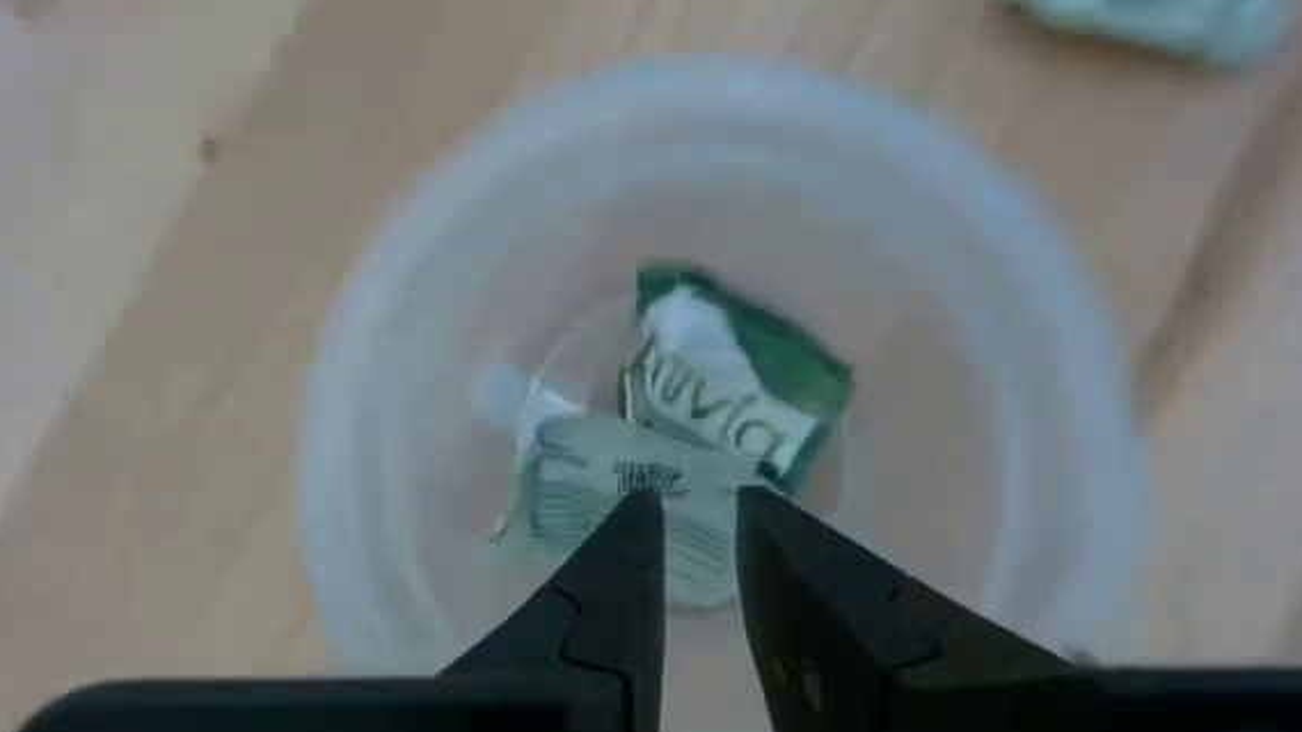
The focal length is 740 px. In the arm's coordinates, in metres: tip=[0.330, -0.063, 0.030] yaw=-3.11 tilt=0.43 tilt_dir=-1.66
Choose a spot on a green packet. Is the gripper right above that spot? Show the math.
Green packet: at (733, 383)
Spot straight below the gripper: (669, 494)
Gap right in the image ~ 0.012 m
Gap up in the image ~ 0.021 m
Image right, in the arm's axes = (cos(yaw), sin(yaw)) = (cos(-3.11), sin(-3.11)) = (-1.000, -0.032)
Image up, in the arm's axes = (-sin(yaw), cos(yaw)) = (0.032, -1.000)
Move = gap right * image right + gap up * image up = 0.012 * (-1.000, -0.032) + 0.021 * (0.032, -1.000) = (-0.011, -0.021) m
Goal = tip + move = (0.330, -0.063) + (-0.011, -0.021) = (0.319, -0.084) m
Length of the move = sqrt((-0.011)**2 + (-0.021)**2) = 0.024 m
Lined up (within 0.02 m)? 0.024 >= 0.02, so no
